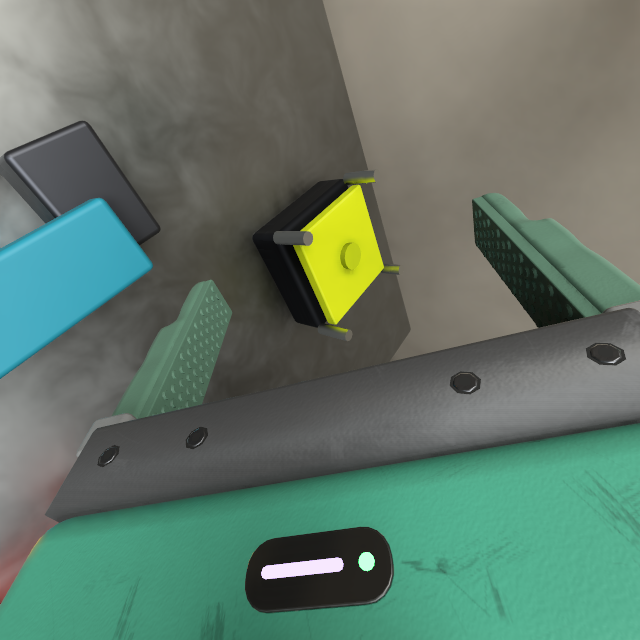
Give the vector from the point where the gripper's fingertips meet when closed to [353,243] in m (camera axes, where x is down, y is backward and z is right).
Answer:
(-0.078, -0.320, 0.037)

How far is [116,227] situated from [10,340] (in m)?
0.10

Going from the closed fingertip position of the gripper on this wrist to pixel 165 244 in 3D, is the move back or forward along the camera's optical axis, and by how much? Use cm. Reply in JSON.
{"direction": "forward", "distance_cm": 22.5}

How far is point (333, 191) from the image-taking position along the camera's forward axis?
1.558 ft

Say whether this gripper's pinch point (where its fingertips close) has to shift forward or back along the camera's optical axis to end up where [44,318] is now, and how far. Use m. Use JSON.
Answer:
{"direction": "forward", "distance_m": 0.091}

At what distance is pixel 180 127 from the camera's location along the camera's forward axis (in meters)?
0.37

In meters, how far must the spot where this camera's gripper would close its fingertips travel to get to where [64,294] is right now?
0.21

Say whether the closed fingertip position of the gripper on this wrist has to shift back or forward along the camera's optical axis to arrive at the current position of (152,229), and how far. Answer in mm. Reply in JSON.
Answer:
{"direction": "forward", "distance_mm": 160}

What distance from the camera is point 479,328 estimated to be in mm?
1099

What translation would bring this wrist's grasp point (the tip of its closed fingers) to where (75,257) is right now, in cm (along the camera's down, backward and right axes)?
(-1.9, -9.8, -18.1)

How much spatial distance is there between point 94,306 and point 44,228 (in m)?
0.06

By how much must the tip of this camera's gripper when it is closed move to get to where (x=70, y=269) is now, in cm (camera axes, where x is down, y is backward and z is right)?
(-1.1, -9.7, -18.4)

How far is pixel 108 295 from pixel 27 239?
60 millimetres

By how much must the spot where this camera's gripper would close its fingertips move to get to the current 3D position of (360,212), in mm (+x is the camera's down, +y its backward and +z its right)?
(-123, -332, 48)

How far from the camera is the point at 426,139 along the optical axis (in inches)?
31.68

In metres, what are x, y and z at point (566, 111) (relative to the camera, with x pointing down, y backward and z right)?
(-0.372, -0.626, 0.440)

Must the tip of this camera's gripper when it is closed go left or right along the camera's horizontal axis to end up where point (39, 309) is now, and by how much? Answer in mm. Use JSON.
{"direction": "left", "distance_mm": 199}

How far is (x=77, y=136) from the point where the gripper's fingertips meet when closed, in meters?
0.24

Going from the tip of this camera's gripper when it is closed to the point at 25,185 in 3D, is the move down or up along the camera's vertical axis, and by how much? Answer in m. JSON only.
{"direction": "up", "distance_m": 0.070}

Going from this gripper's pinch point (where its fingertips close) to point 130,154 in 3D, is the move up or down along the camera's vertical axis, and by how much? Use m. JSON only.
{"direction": "up", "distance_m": 0.134}
